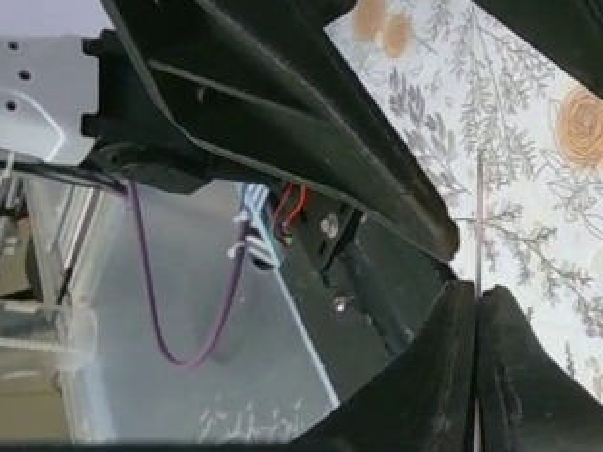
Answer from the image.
**Can you tell me which is farther away, the spot at pixel (513,350) or the spot at pixel (242,18)?**
The spot at pixel (242,18), I'd say.

**What is the distance between the camera and the spot at pixel (402,402)? Round it.**
Roughly 9 cm.

**Tell me by how much the spot at pixel (109,288) is farther from the camera than the spot at pixel (116,159). Round it.**
About 45 cm further away.

**What's the camera's distance to the spot at pixel (399,165)? Round it.**
17 cm or so.

